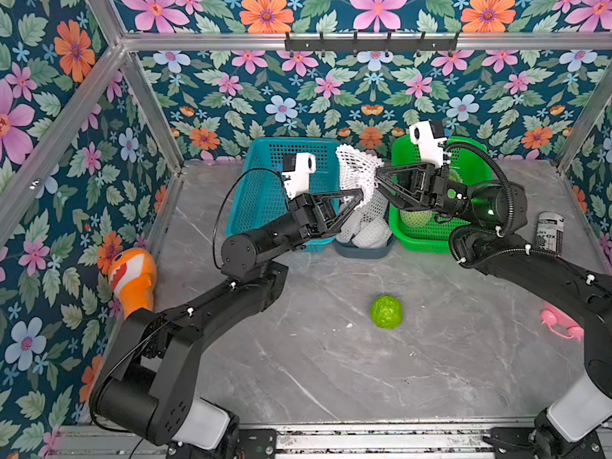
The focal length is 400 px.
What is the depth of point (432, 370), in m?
0.85
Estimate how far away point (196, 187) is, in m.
1.17
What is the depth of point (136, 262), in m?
0.91
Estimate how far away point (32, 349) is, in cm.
72.5
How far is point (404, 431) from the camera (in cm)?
77.9
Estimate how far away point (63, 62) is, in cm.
79.1
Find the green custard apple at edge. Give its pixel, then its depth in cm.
(387, 312), 86.6 cm
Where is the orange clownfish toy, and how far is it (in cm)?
(133, 270), 90.7 cm
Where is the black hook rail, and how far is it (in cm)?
(322, 43), 94.0 cm
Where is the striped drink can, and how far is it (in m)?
(551, 224), 1.044 m
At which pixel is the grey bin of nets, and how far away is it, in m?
(342, 249), 1.011 m
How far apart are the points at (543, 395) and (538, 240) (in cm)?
36.7
